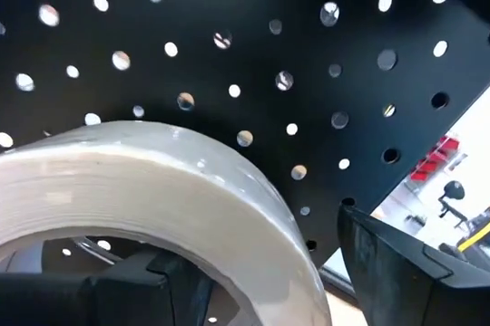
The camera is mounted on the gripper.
Aligning the claw with the roll at <133, 199> in the gripper frame takes 36 millimetres left and 26 millimetres up.
In camera coordinates, the roll at <133, 199> has a depth of 63 millimetres.
